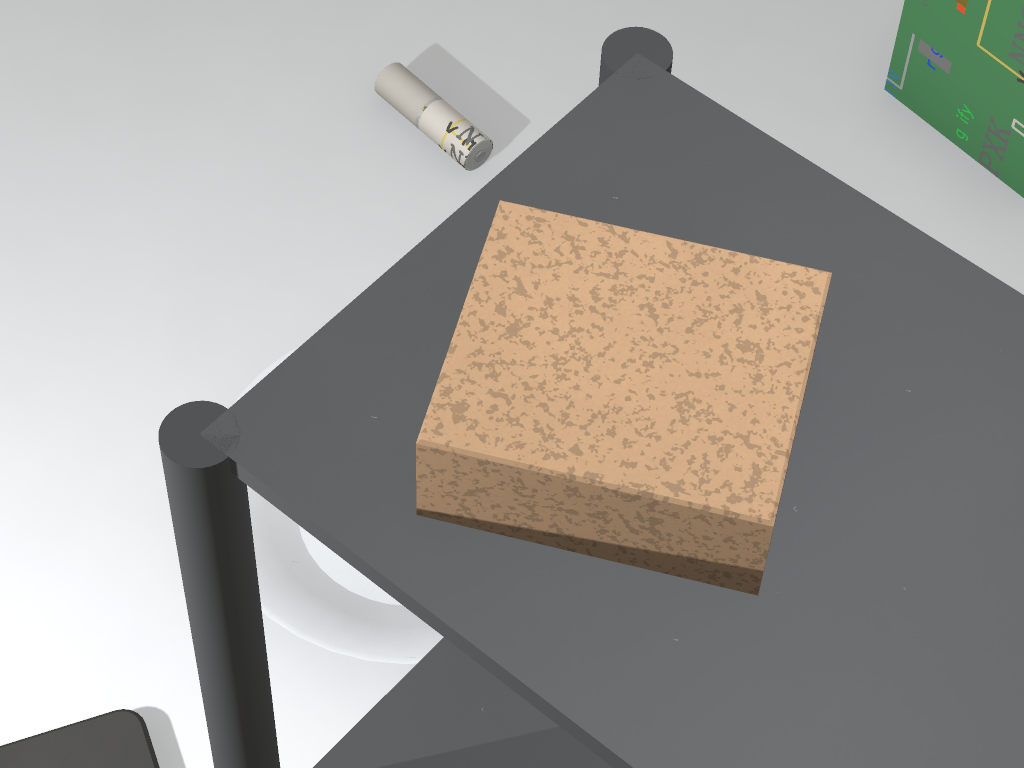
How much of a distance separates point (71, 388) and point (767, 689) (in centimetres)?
59.3

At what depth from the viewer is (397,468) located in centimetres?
51.0

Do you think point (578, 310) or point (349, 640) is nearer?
point (578, 310)

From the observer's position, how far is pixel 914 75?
1.109 meters

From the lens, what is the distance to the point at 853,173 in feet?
3.616

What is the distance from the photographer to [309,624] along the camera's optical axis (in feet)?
3.051

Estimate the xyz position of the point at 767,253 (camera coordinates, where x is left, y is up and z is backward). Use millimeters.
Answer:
(-60, 31, -548)

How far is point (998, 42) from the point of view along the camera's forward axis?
1.049 meters

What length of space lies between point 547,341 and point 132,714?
18.39 inches

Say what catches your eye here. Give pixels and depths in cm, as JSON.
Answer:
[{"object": "box", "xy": [622, 396], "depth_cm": 48.7}]

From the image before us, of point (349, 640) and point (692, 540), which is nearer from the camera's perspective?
point (692, 540)

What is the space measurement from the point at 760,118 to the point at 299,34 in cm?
22.9

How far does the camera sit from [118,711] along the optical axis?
914 millimetres

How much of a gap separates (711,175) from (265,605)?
0.421 m

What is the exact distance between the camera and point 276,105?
1.117 metres

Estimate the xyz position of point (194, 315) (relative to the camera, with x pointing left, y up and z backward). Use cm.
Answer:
(14.2, 3.1, -104.3)

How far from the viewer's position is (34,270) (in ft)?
3.461

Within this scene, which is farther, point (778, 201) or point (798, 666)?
point (778, 201)
